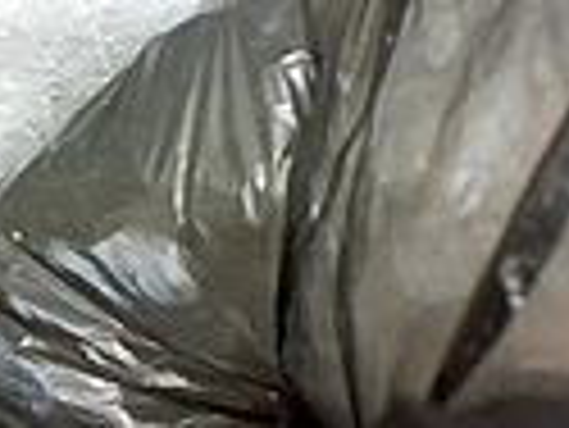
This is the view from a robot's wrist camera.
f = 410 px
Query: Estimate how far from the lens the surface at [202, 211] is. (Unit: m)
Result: The distance between the lens and the surface at [202, 211] is 0.129 m.
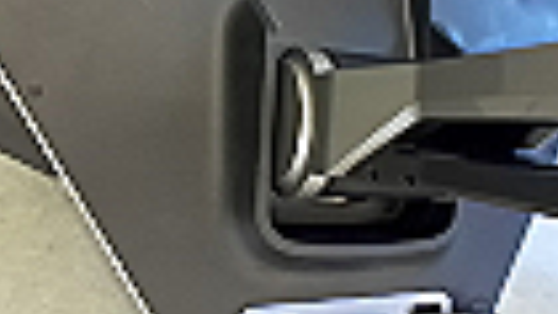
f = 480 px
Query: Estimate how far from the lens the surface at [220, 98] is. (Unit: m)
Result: The distance between the lens and the surface at [220, 98] is 0.409 m.
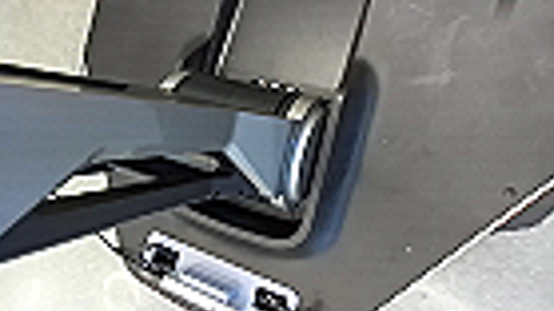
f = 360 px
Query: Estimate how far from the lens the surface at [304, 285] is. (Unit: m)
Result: The distance between the lens and the surface at [304, 285] is 0.401 m.
